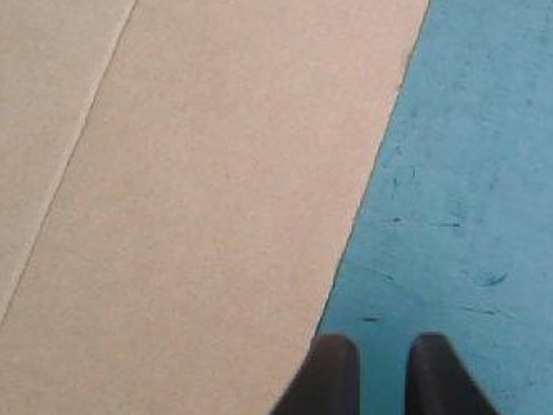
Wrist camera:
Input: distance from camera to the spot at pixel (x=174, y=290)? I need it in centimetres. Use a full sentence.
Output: From the lens, the spot at pixel (x=174, y=290) is about 27.7 cm away.
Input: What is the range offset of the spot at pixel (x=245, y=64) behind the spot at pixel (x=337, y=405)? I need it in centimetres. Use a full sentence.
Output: The offset in depth of the spot at pixel (x=245, y=64) relative to the spot at pixel (x=337, y=405) is 18.9 cm.
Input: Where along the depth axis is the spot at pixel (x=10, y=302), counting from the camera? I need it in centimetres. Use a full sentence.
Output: Looking through the camera, the spot at pixel (x=10, y=302) is about 28.1 cm away.
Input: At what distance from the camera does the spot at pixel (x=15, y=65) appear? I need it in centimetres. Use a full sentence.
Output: From where the picture was taken, the spot at pixel (x=15, y=65) is about 29.2 cm away.
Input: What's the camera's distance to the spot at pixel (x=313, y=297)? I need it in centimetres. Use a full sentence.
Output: Seen from the camera, the spot at pixel (x=313, y=297) lies at a depth of 27.3 cm.
